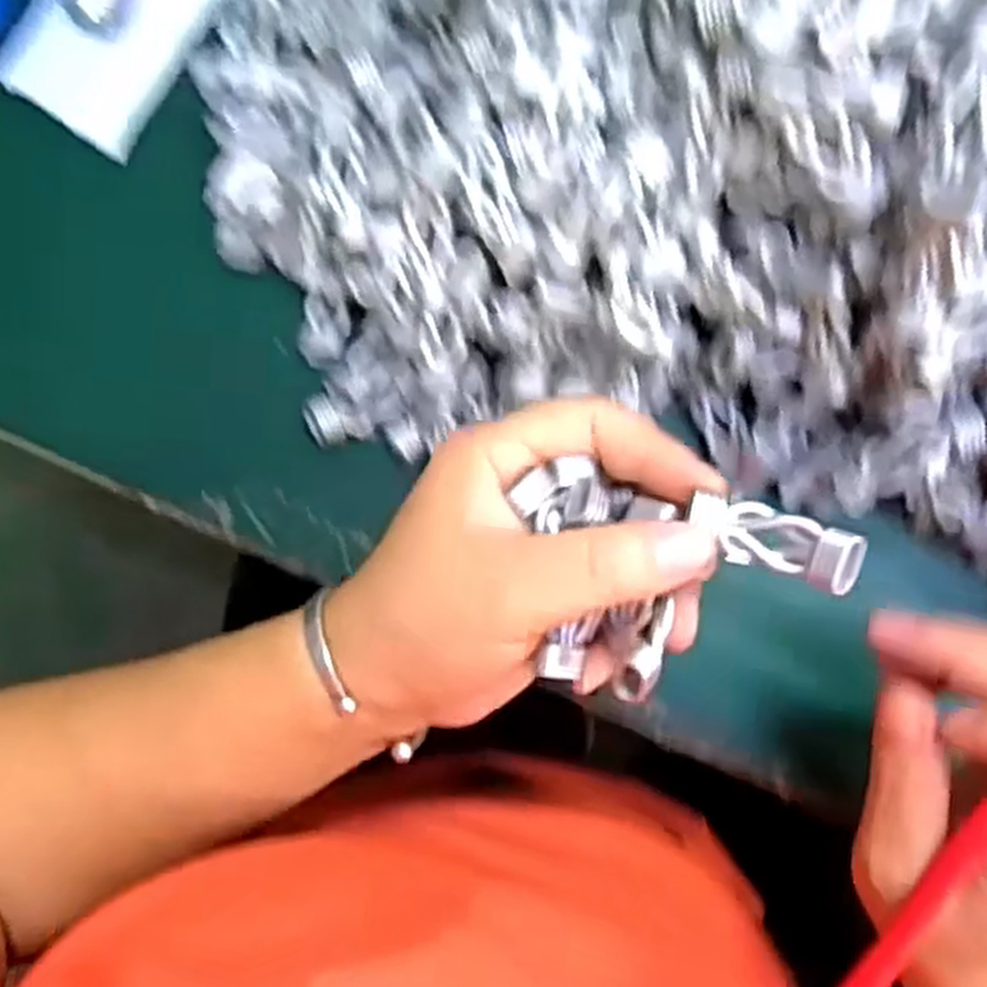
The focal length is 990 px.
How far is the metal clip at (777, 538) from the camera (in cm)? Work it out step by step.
Edge pixels: (687, 514), (861, 569)
True size: about 4.6 cm
Apparent size = sqrt((861 - 687)^2 + (569 - 514)^2) = 182 px
Distance = focal length * true size / apparent size = 990 * 4.6 / 182 = 25.0 cm
